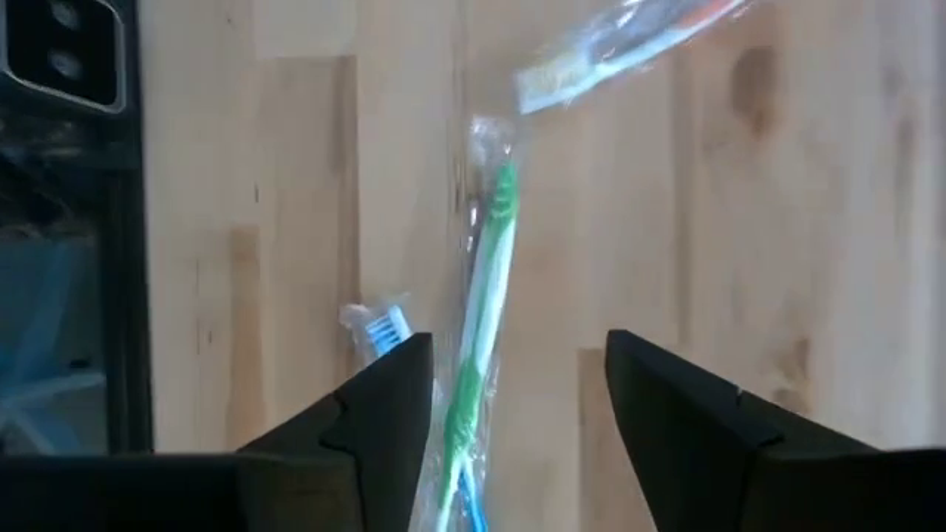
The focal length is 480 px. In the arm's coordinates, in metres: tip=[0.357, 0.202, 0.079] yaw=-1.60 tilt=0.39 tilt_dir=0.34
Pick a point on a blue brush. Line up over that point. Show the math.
Blue brush: pixel (382, 321)
Where the gripper would land: (539, 312)
Error right in the image ≈ -0.063 m
Error up in the image ≈ -0.004 m
Image right, in the arm's axes = (cos(yaw), sin(yaw)) = (cos(-1.60), sin(-1.60)) = (-0.029, -1.000)
Image up, in the arm's axes = (-sin(yaw), cos(yaw)) = (1.000, -0.029)
Move = error right × image right + error up × image up = -0.063 × (-0.029, -1.000) + (-0.004) × (1.000, -0.029) = (-0.002, 0.063) m
Target = tip + move = (0.357, 0.202) + (-0.002, 0.063) = (0.355, 0.265) m
Distance to move = √((-0.002)² + 0.063²) = 0.063 m
Lined up to begin with (within 0.02 m)? 0.063 ≥ 0.02, so no
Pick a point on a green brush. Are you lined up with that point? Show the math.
Green brush: pixel (485, 319)
Where the gripper would land: (539, 312)
Error right in the image ≈ -0.021 m
Error up in the image ≈ -0.003 m
Image right, in the arm's axes = (cos(yaw), sin(yaw)) = (cos(-1.60), sin(-1.60)) = (-0.029, -1.000)
Image up, in the arm's axes = (-sin(yaw), cos(yaw)) = (1.000, -0.029)
Move = error right × image right + error up × image up = -0.021 × (-0.029, -1.000) + (-0.003) × (1.000, -0.029) = (-0.002, 0.021) m
Target = tip + move = (0.357, 0.202) + (-0.002, 0.021) = (0.355, 0.223) m
Distance to move = √((-0.002)² + 0.021²) = 0.021 m
Lined up (within 0.02 m)? 0.021 ≥ 0.02, so no
